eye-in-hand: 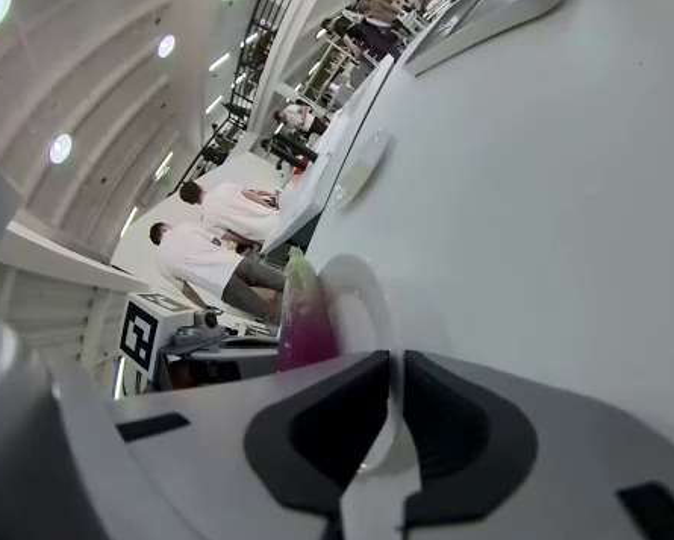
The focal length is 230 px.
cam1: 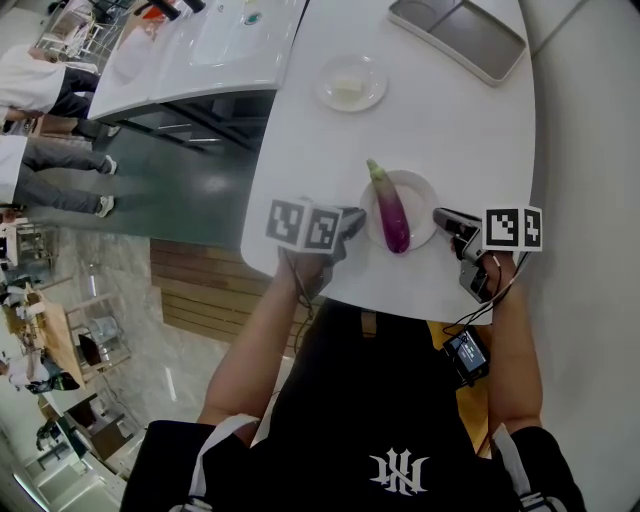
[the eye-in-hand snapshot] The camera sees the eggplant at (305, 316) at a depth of one hundred fifty-two millimetres.
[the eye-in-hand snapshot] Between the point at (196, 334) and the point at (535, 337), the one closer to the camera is the point at (535, 337).
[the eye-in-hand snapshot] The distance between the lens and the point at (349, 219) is three hundred thirty millimetres.
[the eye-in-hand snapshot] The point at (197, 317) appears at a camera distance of two hundred fifty-eight millimetres.
